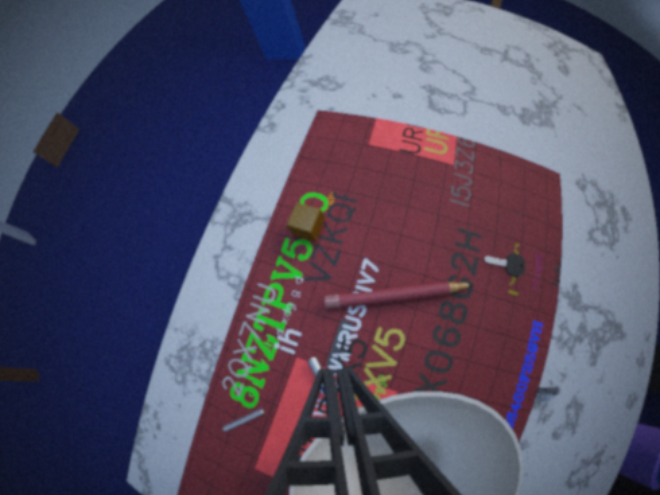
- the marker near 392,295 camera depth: 25.6 cm
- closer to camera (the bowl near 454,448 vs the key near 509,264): the bowl
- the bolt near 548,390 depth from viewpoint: 20.5 cm
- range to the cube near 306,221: 27.5 cm
